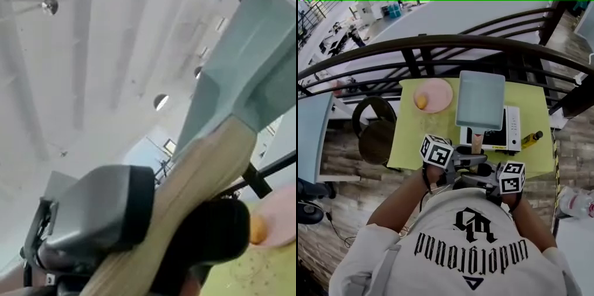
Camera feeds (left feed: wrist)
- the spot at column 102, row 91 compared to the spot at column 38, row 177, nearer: The spot at column 38, row 177
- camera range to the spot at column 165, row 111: 733 cm
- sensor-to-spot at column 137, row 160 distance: 676 cm
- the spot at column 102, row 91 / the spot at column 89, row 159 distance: 205 cm
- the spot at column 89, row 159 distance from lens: 514 cm
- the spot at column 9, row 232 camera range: 319 cm
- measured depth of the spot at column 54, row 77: 330 cm
